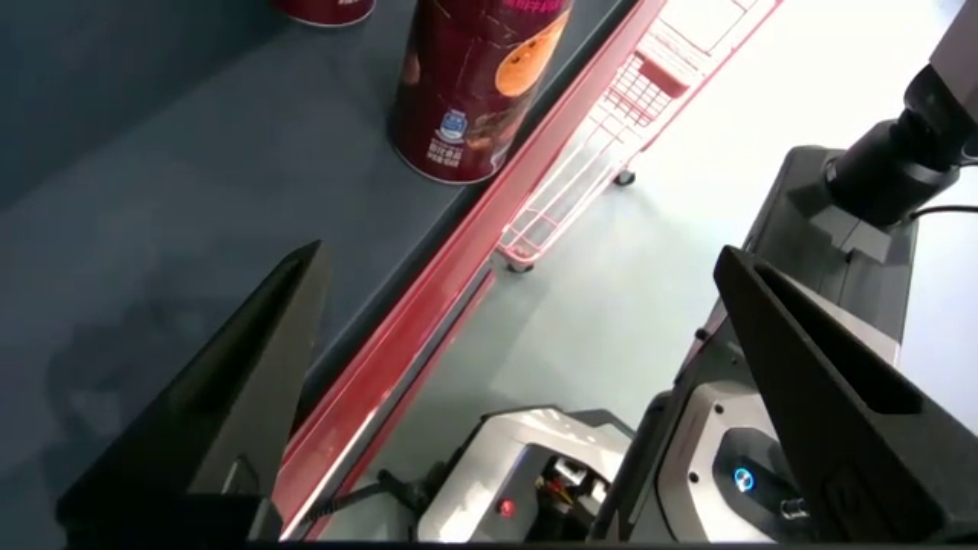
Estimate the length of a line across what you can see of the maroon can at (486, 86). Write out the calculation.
True size ≈ 6.1 cm
Edge pixels: (404, 68), (534, 97)
Size in pixels = √((534 − 404)² + (97 − 68)²) = 133 px
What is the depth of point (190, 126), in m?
0.233
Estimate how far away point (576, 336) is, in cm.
135.7
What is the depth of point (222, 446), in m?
0.074
